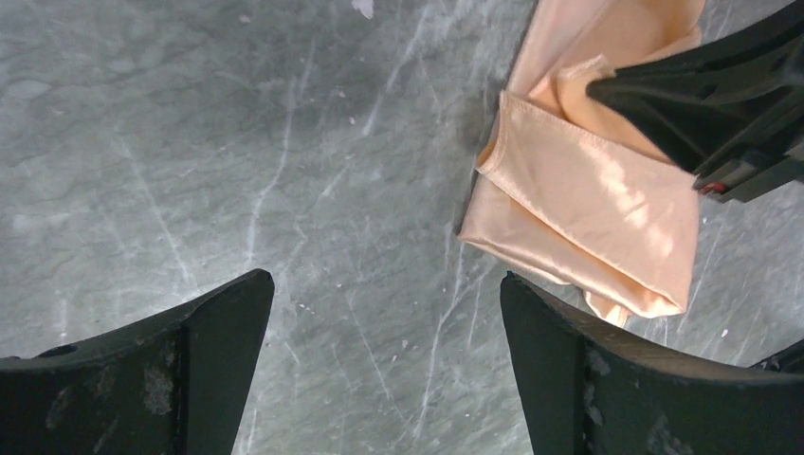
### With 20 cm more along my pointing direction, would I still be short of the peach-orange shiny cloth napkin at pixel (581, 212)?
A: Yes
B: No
B

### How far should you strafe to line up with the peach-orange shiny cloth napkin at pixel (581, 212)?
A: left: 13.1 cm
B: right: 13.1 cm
B

